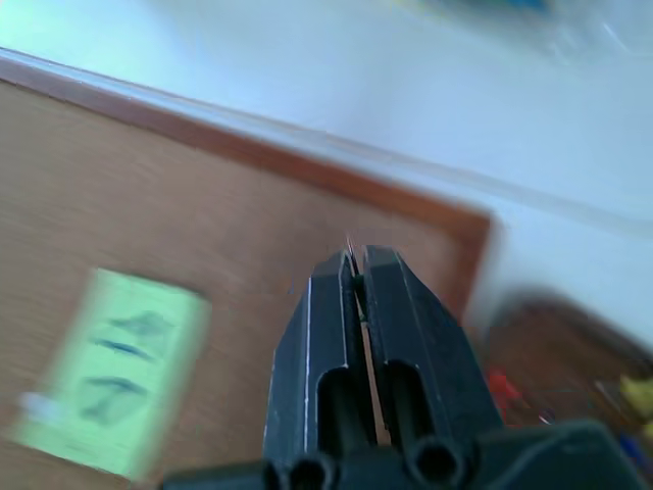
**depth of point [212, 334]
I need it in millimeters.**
Roughly 181 millimeters

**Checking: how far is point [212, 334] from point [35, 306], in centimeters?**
Roughly 9.0 centimeters

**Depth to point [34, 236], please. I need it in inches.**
Roughly 8.2 inches

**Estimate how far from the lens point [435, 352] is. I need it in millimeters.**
Roughly 63 millimeters

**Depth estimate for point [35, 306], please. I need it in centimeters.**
Roughly 19.0 centimeters

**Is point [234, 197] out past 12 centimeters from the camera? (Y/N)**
Y

